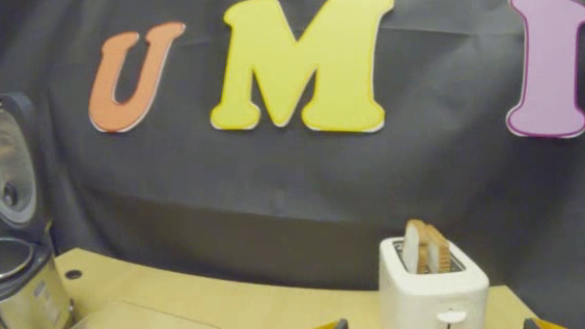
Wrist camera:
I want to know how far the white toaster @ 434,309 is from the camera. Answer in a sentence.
The photo places the white toaster @ 434,309 at a depth of 12.6 inches.
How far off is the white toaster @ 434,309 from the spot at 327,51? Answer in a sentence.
Taking depth into account, the spot at 327,51 and the white toaster @ 434,309 are 19.8 inches apart.
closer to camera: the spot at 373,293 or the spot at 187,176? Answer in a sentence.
Of the spot at 373,293 and the spot at 187,176, the one in front from the camera's view is the spot at 373,293.
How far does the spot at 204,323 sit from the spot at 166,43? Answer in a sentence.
The actual distance between the spot at 166,43 and the spot at 204,323 is close to 27.0 inches.
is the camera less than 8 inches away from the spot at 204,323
No.
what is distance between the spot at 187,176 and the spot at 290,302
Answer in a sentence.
The spot at 187,176 and the spot at 290,302 are 13.8 inches apart.
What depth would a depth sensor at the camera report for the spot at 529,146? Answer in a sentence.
The range from the camera to the spot at 529,146 is 18.1 inches.
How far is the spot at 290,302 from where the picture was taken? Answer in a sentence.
Relative to the camera, the spot at 290,302 sits at a depth of 23.4 inches.
